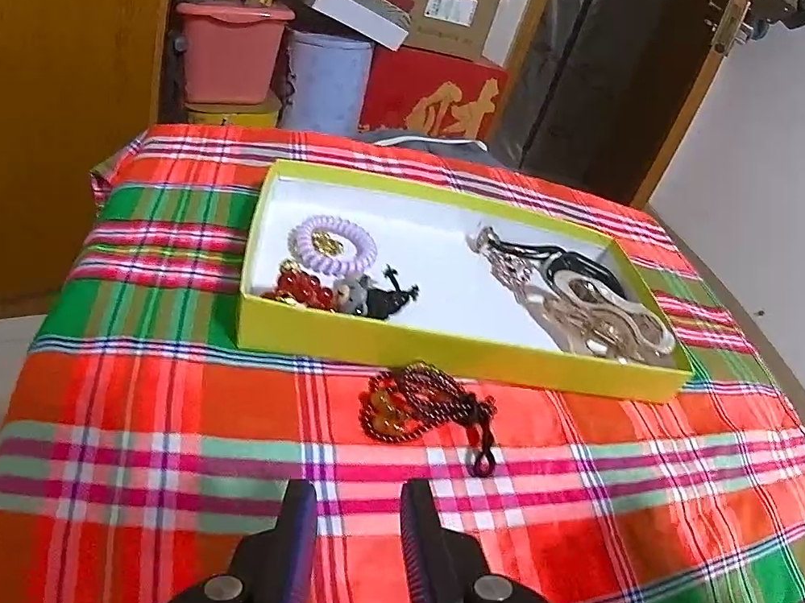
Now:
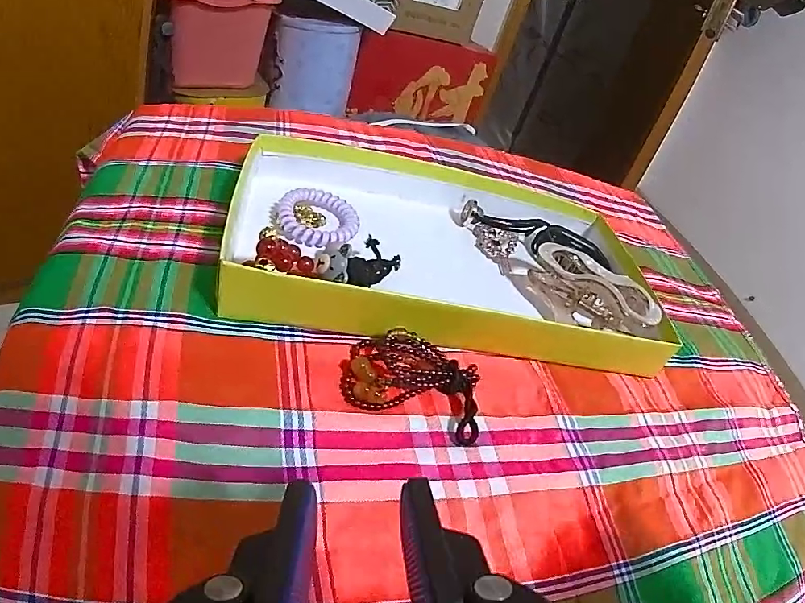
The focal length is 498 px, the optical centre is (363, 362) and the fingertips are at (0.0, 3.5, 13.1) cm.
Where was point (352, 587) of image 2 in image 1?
out of view
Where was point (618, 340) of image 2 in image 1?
[632, 369]
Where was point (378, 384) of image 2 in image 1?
[397, 417]
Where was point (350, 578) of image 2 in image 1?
out of view
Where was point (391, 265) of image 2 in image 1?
[409, 295]
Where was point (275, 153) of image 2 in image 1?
[292, 178]
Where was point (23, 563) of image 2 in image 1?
[48, 594]
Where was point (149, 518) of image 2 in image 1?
[173, 551]
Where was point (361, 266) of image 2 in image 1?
[380, 297]
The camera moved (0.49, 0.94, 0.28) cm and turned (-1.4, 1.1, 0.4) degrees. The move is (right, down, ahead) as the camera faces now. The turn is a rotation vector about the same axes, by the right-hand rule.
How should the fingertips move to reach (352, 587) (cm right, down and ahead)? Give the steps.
Same point in image 1: out of view, so can't triangulate
Depth by eye ~ 16.7 cm
Right of the camera ~ -0.4 cm
Down from the camera ~ 8.1 cm
Offset = (right, down, depth) - fingertips = (-0.4, 8.1, 16.7) - (0.0, 3.5, 13.1) = (-0.4, 4.6, 3.6) cm
Would the fingertips close on that exact spot? no
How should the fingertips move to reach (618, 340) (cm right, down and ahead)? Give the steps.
Same point in image 1: (632, 369)
Lens distortion: too large to triangulate
Depth by eye ~ 26.2 cm
Right of the camera ~ 14.8 cm
Down from the camera ~ -1.3 cm
Offset = (right, down, depth) - fingertips = (14.8, -1.3, 26.2) - (0.0, 3.5, 13.1) = (14.8, -4.8, 13.1) cm
Would the fingertips close on that exact spot? no
